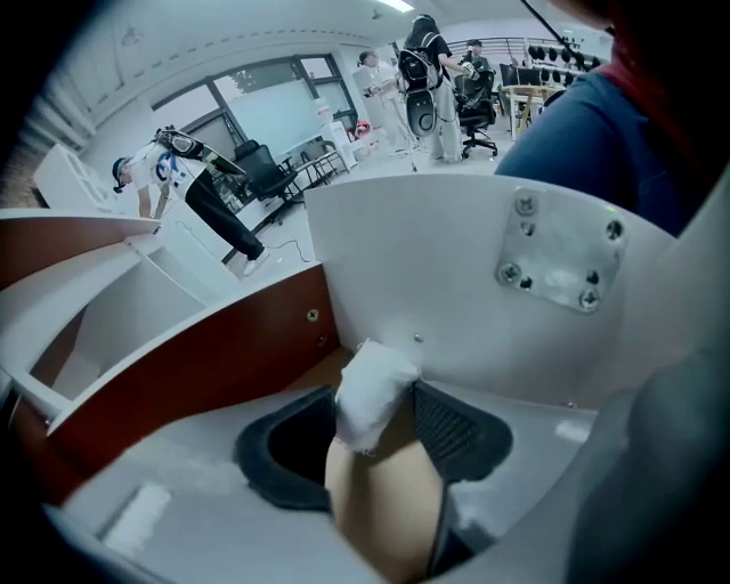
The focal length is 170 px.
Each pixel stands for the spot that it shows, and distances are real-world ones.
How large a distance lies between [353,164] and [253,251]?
7.739ft

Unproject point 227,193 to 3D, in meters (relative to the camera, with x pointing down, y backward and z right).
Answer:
(-1.550, -1.907, -2.104)

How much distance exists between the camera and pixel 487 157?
1300mm

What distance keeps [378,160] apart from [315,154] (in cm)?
98.3

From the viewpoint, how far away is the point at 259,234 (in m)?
2.085

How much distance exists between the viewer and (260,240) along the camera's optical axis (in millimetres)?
1893

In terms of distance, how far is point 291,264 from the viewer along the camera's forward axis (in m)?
1.206

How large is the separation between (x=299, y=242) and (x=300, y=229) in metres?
0.265

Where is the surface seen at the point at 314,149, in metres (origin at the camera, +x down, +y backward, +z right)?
(-2.223, -2.067, -0.823)

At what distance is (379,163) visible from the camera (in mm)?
2163

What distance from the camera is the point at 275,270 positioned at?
1244 mm

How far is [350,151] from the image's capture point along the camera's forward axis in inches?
94.40

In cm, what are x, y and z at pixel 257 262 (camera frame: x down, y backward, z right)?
(-31.0, -138.8, -101.2)

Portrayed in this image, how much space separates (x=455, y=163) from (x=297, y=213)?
6.207 feet

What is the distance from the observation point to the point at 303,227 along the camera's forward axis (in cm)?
155.5

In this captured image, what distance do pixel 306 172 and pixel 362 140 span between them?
1428 mm

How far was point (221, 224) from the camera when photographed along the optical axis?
3.476ft
